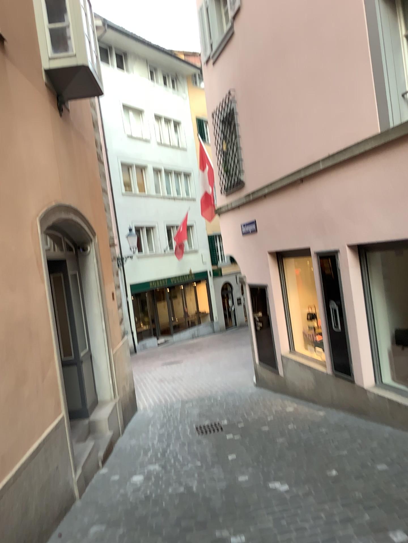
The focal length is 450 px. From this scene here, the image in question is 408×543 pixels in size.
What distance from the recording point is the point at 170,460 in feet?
16.3

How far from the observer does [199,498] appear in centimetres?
393

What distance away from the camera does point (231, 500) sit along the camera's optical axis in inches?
150

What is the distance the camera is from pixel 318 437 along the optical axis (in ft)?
16.4

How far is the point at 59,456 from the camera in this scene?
397 cm

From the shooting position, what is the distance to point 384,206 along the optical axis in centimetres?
463

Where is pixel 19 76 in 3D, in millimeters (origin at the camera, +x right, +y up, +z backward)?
(-1680, 1754, -4098)

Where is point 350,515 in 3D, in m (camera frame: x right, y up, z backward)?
(1.04, -1.76, -3.24)

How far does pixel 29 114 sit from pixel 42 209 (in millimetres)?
892

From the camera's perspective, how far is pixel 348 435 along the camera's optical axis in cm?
488

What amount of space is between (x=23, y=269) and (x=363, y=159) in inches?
140

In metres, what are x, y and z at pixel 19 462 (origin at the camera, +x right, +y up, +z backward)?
(-1.25, -1.30, -3.05)

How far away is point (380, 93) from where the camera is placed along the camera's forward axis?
451 cm

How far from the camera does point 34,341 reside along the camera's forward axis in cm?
367

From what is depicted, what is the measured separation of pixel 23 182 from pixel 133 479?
9.96ft

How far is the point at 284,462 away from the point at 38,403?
2.44m
